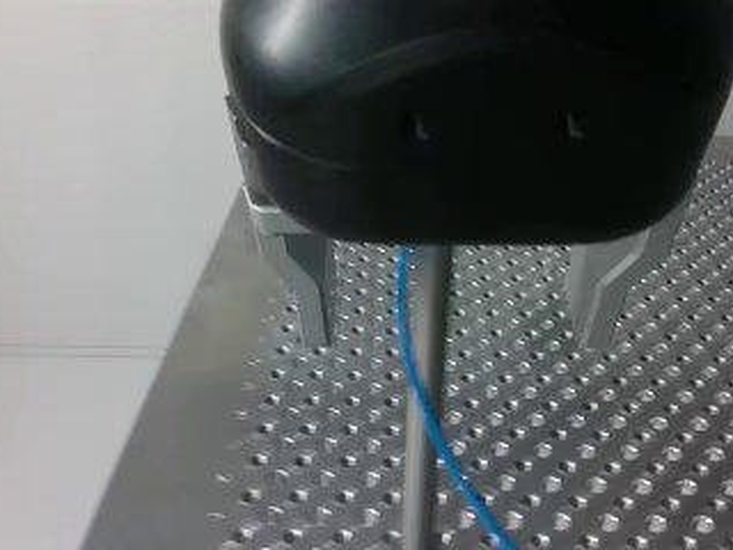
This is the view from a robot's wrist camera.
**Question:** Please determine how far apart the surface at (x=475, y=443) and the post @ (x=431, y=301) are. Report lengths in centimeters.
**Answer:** Around 14.6 cm.

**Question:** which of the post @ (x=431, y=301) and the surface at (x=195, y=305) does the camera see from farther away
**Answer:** The surface at (x=195, y=305) is the farther one.

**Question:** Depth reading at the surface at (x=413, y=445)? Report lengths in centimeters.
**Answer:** Roughly 23.3 cm.

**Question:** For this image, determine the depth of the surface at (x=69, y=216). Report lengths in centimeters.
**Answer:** The depth is 126.2 cm.

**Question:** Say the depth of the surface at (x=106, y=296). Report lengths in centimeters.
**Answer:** Maybe 134.9 cm.

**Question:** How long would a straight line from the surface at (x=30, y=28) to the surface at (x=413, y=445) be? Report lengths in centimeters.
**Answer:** Close to 109.1 cm.

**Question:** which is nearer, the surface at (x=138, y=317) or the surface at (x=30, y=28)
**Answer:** That would be the surface at (x=30, y=28).

